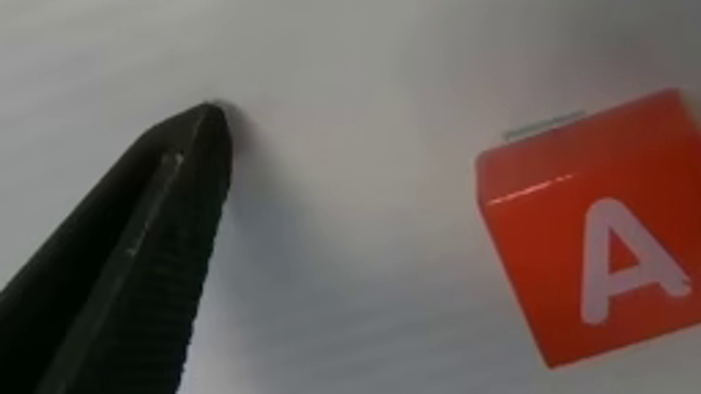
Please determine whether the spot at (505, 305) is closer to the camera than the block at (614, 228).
nope
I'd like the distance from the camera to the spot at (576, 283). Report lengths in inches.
approx. 4.5 inches
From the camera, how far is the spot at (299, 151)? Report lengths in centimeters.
approx. 12.8 centimeters
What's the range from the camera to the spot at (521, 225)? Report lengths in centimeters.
approx. 11.2 centimeters
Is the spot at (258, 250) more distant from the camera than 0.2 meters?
nope
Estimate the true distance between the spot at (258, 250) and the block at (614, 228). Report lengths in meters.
approx. 0.054 meters
